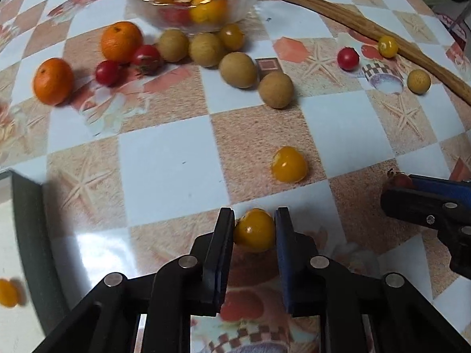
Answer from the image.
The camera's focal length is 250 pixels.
Pushing the tan ball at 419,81 from its right side in the image, would it travel toward the edge or the middle of the photo?
Answer: the middle
Which side of the tan ball, left or right from the camera's view, is nearer to the small round yellow-brown fruit at 275,87 for a hand to reach in?
Answer: left
